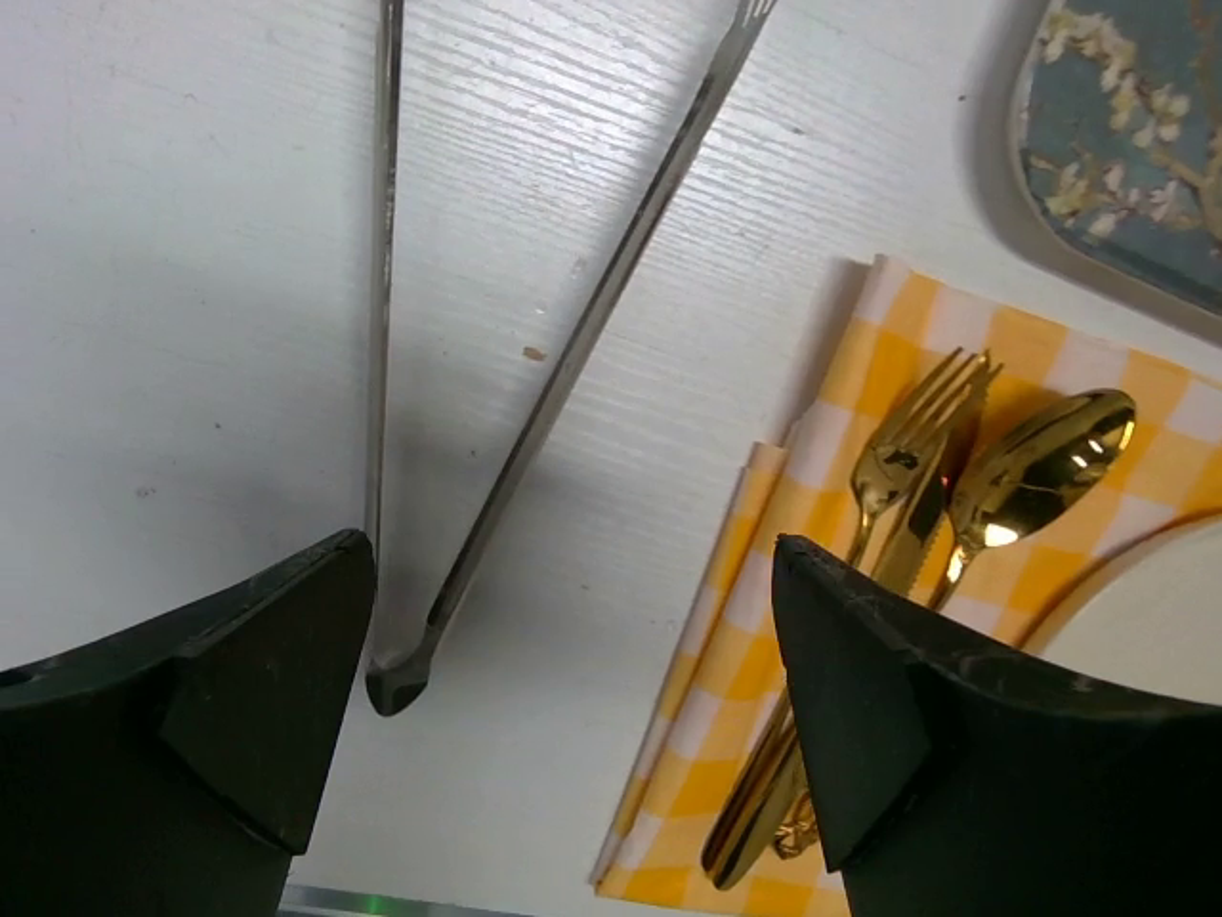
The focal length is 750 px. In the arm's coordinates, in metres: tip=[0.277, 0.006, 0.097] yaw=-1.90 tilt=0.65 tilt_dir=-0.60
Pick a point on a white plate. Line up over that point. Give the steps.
White plate: at (1138, 625)
Where the gripper would land: (525, 449)
Gap right in the picture ≈ 0.226 m
Gap up in the picture ≈ -0.076 m
Picture right, in the arm's axes = (cos(yaw), sin(yaw)) = (cos(-1.90), sin(-1.90)) = (-0.323, -0.946)
Picture up, in the arm's axes = (-sin(yaw), cos(yaw)) = (0.946, -0.323)
Move = gap right * picture right + gap up * picture up = 0.226 * (-0.323, -0.946) + (-0.076) * (0.946, -0.323) = (-0.145, -0.189) m
Goal = tip + move = (0.277, 0.006) + (-0.145, -0.189) = (0.132, -0.183) m
Length of the move = sqrt((-0.145)^2 + (-0.189)^2) = 0.238 m
Lined up before the move (within 0.02 m)? 0.238 >= 0.02, so no
